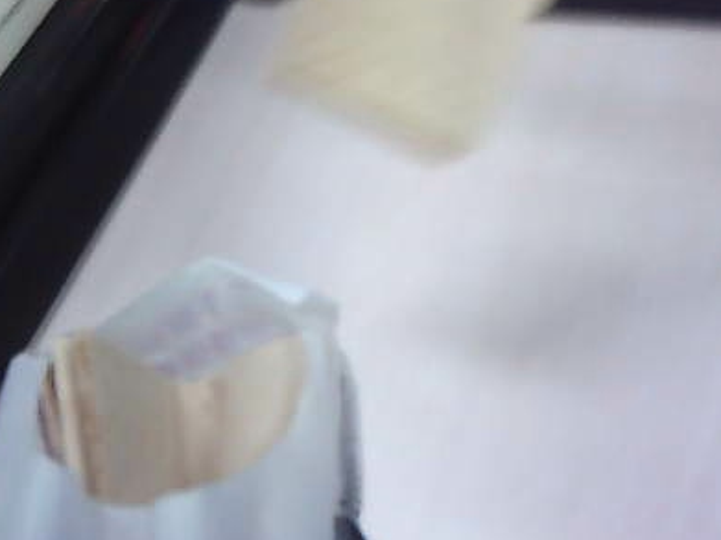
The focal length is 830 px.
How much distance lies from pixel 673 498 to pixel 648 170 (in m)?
0.11

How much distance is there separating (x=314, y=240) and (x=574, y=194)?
3.38 inches

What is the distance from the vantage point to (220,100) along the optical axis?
0.33m

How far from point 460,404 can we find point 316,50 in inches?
4.34

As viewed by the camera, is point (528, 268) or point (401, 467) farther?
point (528, 268)

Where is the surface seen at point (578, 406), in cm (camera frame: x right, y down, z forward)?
(5.9, 3.7, 23.8)

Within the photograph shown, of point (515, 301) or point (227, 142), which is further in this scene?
point (227, 142)

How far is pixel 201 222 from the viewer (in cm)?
29.3

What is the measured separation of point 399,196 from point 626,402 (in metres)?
0.10

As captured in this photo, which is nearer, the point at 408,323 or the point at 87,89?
the point at 408,323

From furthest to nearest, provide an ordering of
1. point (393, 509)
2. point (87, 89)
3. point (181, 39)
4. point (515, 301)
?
point (181, 39)
point (87, 89)
point (515, 301)
point (393, 509)

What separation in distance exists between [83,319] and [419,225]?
11.6 centimetres

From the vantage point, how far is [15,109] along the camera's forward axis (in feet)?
0.89

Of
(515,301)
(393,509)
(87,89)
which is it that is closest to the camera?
(393,509)

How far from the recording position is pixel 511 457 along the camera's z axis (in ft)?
0.76

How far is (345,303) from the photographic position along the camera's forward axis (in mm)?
265

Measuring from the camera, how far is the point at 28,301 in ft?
0.89

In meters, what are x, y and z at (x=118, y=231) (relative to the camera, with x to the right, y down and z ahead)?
(-0.087, -0.014, 0.296)

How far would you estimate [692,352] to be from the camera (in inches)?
9.52

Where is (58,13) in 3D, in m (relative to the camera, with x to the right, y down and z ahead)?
(-0.111, -0.094, 0.294)

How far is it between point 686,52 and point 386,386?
16.5 centimetres

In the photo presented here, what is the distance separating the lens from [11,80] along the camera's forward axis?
0.910ft

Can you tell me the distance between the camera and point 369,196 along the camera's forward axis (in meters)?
0.29
